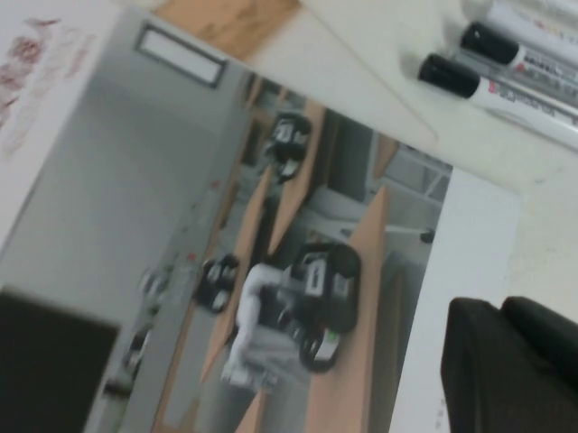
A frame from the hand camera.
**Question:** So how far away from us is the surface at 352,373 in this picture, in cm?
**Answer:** about 27.5 centimeters

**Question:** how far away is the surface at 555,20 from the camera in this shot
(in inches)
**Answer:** about 13.8 inches

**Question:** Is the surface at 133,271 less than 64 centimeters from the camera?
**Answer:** yes

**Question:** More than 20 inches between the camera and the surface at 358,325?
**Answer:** no

